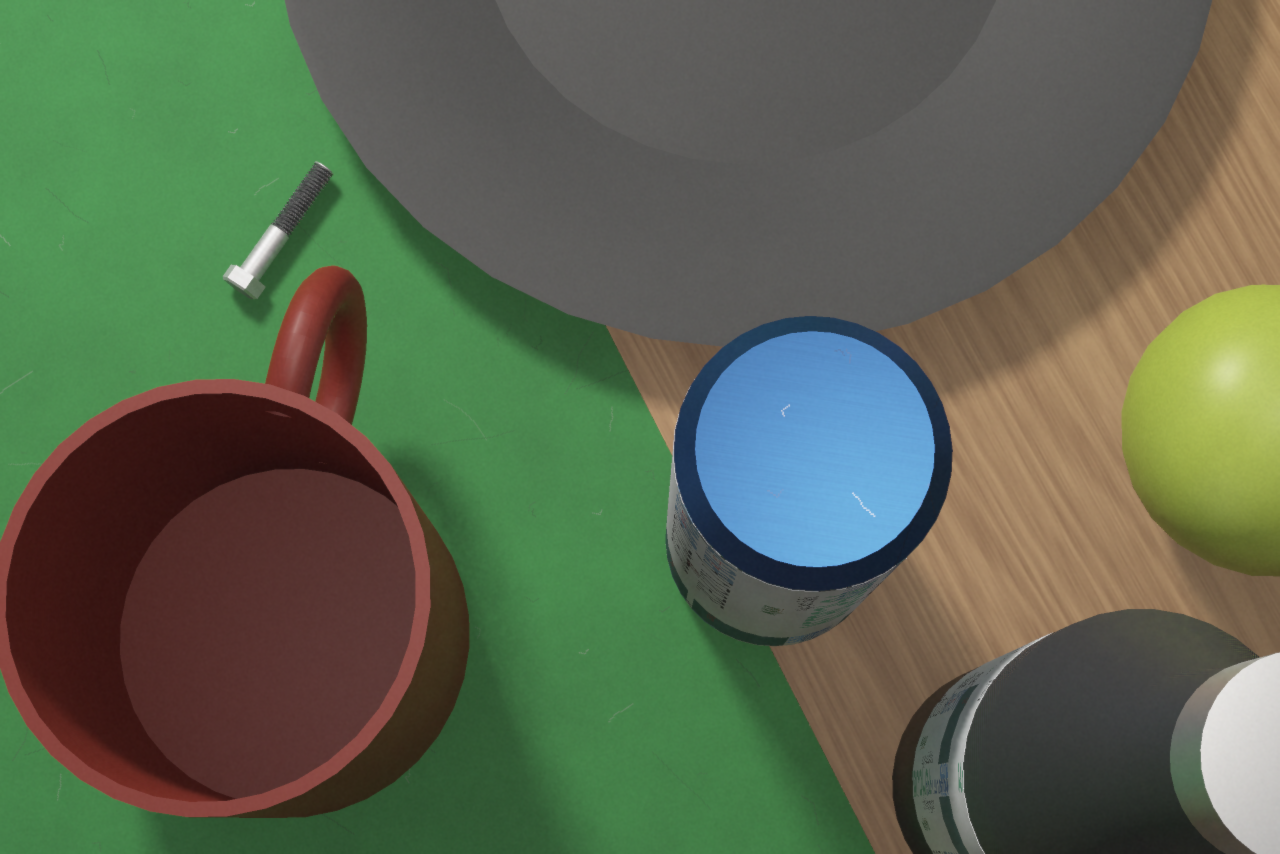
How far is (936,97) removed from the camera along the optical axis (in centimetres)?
54.1

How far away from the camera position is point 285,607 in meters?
0.52

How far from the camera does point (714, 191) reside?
53.4 centimetres

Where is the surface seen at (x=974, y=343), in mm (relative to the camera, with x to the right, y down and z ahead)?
(85, -21, 534)

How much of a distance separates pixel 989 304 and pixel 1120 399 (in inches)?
1.61

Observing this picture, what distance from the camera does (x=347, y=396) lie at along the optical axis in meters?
0.50

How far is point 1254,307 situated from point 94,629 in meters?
0.28

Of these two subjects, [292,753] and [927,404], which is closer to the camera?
[927,404]

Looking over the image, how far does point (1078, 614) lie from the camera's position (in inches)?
20.52

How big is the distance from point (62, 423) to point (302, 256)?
74 mm

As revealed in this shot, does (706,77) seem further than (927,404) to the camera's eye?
Yes

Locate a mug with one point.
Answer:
(234,590)

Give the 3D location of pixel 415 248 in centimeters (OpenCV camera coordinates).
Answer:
(-5.8, -4.6, 54.0)

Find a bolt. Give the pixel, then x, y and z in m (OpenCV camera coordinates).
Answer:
(277, 234), at (-0.092, -0.049, 0.533)

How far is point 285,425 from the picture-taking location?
462 millimetres

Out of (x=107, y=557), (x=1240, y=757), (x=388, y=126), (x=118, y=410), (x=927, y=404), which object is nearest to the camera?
(x=1240, y=757)

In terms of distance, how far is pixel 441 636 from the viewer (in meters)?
0.45

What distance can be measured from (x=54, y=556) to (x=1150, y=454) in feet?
0.81

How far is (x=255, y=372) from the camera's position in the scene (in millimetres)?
534
